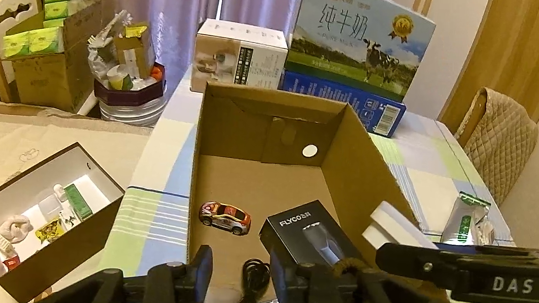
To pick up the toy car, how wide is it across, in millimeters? 33 millimetres.
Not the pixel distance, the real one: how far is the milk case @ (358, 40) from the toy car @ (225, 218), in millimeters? 415 millimetres.
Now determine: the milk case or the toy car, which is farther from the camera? The milk case.
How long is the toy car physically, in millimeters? 66 millimetres.
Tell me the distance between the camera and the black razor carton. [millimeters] 320 millimetres.
